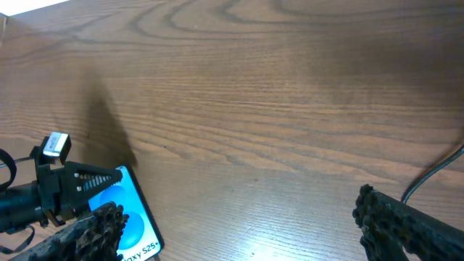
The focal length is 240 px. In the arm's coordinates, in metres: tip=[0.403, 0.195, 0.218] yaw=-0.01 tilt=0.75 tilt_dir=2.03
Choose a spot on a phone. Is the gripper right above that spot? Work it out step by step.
Phone: at (141, 243)
Spot straight below the gripper: (299, 195)
Offset right in the image ~ -0.236 m
Offset up in the image ~ -0.077 m
Image right, in the arm's axes = (cos(yaw), sin(yaw)) = (cos(-0.01), sin(-0.01)) = (1.000, -0.010)
Image up, in the arm's axes = (-sin(yaw), cos(yaw)) = (0.010, 1.000)
Move = offset right * image right + offset up * image up = -0.236 * (1.000, -0.010) + (-0.077) * (0.010, 1.000) = (-0.237, -0.075) m
New position = tip + move = (0.403, 0.195) + (-0.237, -0.075) = (0.166, 0.120) m
Length of the move = sqrt((-0.237)**2 + (-0.075)**2) = 0.249 m
Lined up (within 0.02 m)? 0.249 >= 0.02, so no
